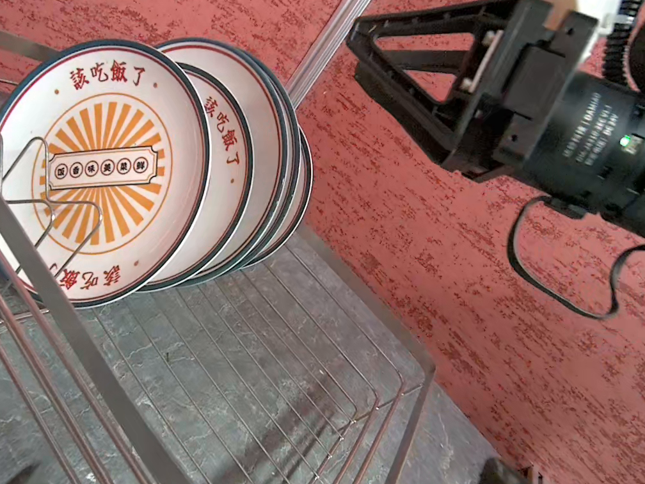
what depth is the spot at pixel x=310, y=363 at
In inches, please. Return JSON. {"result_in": 19.3}
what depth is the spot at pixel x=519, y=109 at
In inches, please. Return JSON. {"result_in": 7.9}
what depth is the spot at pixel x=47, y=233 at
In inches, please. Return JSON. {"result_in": 11.1}
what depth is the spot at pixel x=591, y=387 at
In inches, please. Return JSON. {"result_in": 27.8}
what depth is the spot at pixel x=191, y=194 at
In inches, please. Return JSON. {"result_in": 10.7}
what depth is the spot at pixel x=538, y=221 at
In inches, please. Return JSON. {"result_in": 28.8}
